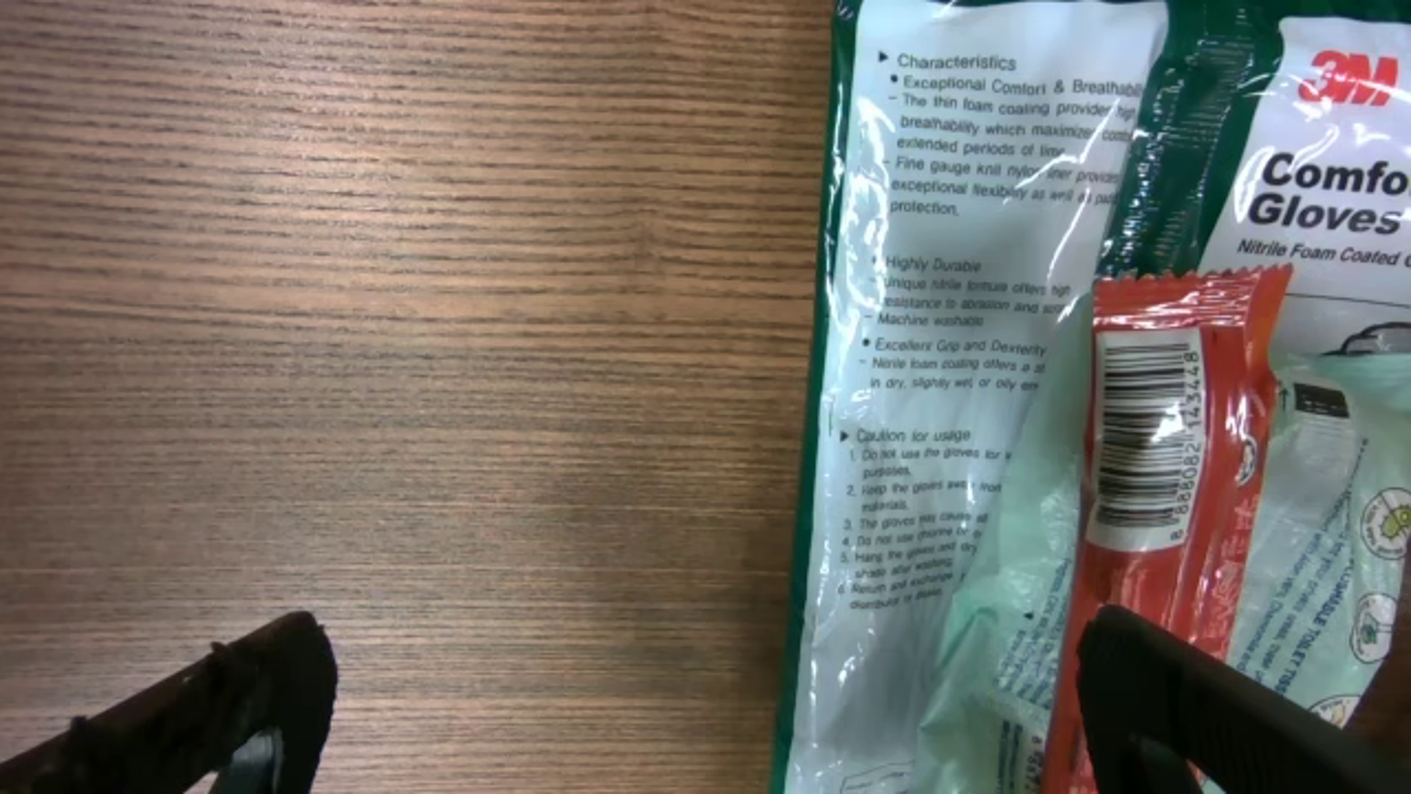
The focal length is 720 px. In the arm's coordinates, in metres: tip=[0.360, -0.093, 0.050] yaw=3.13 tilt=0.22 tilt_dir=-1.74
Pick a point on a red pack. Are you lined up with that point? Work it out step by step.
Red pack: at (1182, 329)
Spot straight below the gripper: (695, 489)
Gap right in the image ≈ 0.067 m
Gap up in the image ≈ 0.042 m
Image right, in the arm's axes = (cos(yaw), sin(yaw)) = (cos(3.13), sin(3.13)) = (-1.000, 0.012)
Image up, in the arm's axes = (-sin(yaw), cos(yaw)) = (-0.012, -1.000)
Move = gap right × image right + gap up × image up = 0.067 × (-1.000, 0.012) + 0.042 × (-0.012, -1.000) = (-0.068, -0.041) m
Goal = tip + move = (0.360, -0.093) + (-0.068, -0.041) = (0.292, -0.134) m
Distance to move = √((-0.068)² + (-0.041)²) = 0.079 m
Lined up (within 0.02 m)? 0.079 ≥ 0.02, so no
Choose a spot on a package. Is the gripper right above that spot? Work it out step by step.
Package: at (986, 89)
Spot straight below the gripper: (695, 489)
Gap right in the image ≈ 0.050 m
Gap up in the image ≈ 0.079 m
Image right, in the arm's axes = (cos(yaw), sin(yaw)) = (cos(3.13), sin(3.13)) = (-1.000, 0.012)
Image up, in the arm's axes = (-sin(yaw), cos(yaw)) = (-0.012, -1.000)
Move = gap right × image right + gap up × image up = 0.050 × (-1.000, 0.012) + 0.079 × (-0.012, -1.000) = (-0.051, -0.078) m
Goal = tip + move = (0.360, -0.093) + (-0.051, -0.078) = (0.309, -0.171) m
Distance to move = √((-0.051)² + (-0.078)²) = 0.093 m
Lined up (within 0.02 m)? 0.093 ≥ 0.02, so no
